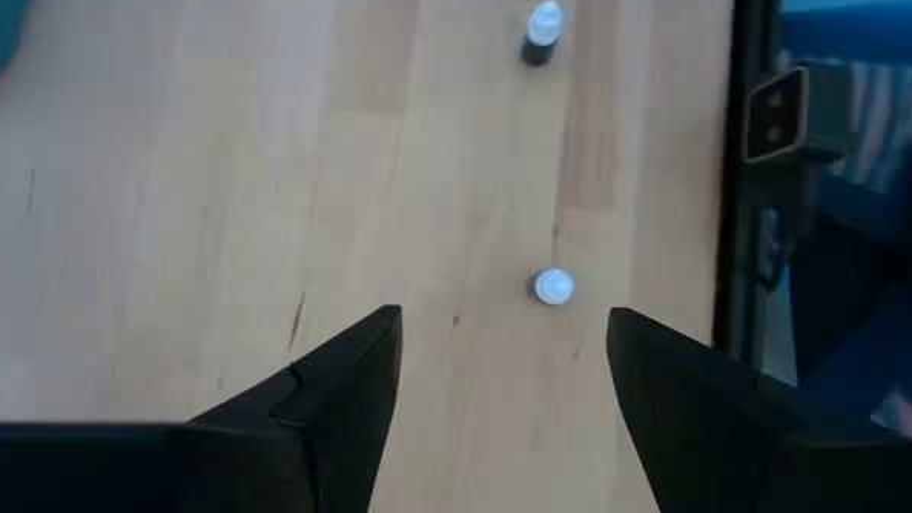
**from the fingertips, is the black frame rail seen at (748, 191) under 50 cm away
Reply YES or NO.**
YES

